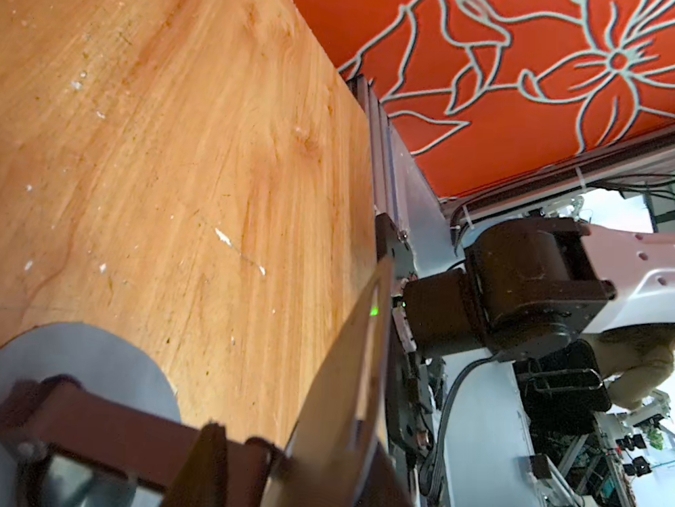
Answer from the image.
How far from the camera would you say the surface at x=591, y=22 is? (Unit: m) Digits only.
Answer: 0.544
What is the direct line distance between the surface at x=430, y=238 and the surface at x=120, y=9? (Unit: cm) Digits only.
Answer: 51.1
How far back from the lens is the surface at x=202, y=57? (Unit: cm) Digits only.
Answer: 25.4
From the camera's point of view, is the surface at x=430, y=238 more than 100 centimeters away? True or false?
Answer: false
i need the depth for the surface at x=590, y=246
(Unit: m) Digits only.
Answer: 0.364
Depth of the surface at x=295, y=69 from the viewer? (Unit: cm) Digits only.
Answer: 37.9
